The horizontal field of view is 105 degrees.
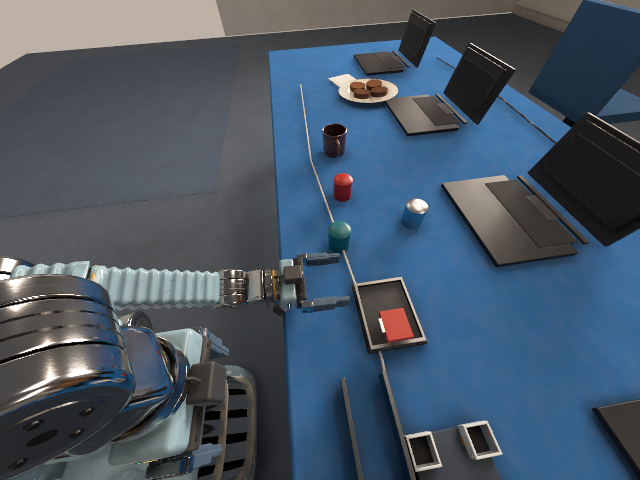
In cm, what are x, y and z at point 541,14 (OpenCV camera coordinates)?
(396.9, -404.1, 437.6)

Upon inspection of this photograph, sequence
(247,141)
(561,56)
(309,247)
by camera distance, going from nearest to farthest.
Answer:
1. (309,247)
2. (561,56)
3. (247,141)

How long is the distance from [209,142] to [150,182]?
0.675 m

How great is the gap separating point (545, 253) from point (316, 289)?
59.8 cm

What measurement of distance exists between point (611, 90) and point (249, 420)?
7.888ft

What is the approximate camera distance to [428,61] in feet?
4.948

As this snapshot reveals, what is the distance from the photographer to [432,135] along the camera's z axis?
1.012 m

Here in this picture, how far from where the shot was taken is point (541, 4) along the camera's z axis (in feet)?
14.434

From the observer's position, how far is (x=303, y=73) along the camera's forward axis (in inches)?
57.42

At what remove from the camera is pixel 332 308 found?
19.36 inches

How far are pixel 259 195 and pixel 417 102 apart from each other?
1.244 meters

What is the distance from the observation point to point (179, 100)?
2.981 meters

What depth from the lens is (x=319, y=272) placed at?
2.100 feet

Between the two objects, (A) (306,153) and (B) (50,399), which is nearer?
(B) (50,399)

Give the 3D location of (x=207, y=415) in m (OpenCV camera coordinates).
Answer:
(-0.363, 0.567, 0.789)

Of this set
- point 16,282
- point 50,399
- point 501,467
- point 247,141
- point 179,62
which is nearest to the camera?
point 50,399

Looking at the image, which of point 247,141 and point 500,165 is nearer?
point 500,165

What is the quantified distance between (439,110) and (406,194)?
1.875 ft

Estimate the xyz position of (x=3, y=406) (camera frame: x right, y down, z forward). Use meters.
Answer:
(-0.115, 0.061, 0.089)

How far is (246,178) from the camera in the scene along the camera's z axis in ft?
6.712

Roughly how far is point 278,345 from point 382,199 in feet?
2.954

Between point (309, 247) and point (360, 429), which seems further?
point (309, 247)

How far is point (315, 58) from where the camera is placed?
5.268 feet
